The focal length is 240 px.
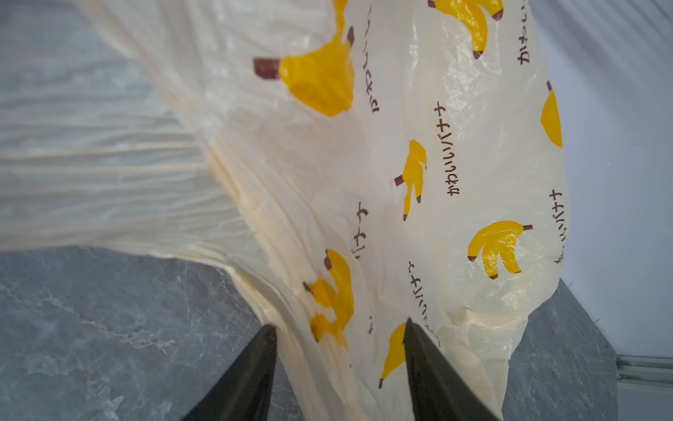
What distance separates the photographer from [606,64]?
30.9cm

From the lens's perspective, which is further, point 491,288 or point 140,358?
point 491,288

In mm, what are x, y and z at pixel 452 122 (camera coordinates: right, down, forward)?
(92, -62, 193)

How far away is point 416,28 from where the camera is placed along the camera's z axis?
16.3 cm

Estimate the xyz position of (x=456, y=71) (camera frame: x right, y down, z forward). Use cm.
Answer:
(8.9, -9.3, 18.0)

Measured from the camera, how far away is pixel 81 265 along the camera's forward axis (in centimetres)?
14.7

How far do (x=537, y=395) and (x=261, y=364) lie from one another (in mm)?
372

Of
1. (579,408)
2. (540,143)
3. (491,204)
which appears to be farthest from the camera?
(579,408)

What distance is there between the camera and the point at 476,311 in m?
0.237

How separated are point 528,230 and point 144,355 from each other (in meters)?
0.312

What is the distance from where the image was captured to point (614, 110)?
320 mm

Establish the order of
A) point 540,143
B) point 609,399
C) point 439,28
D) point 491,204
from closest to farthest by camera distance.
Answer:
point 439,28, point 540,143, point 491,204, point 609,399

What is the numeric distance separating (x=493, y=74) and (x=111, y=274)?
0.295m

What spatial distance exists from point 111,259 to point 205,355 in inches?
3.38

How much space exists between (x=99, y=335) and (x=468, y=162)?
0.933 feet

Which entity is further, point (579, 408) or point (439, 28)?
point (579, 408)

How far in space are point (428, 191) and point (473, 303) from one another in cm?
12.1

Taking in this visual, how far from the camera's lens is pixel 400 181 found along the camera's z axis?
18.5 cm

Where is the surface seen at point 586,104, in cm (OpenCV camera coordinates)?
(34.9, -13.1, 33.4)

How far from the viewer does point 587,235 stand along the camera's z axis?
0.394 m

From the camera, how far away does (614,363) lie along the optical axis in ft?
1.272

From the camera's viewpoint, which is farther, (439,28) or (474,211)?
(474,211)

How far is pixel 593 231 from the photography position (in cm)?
38.6
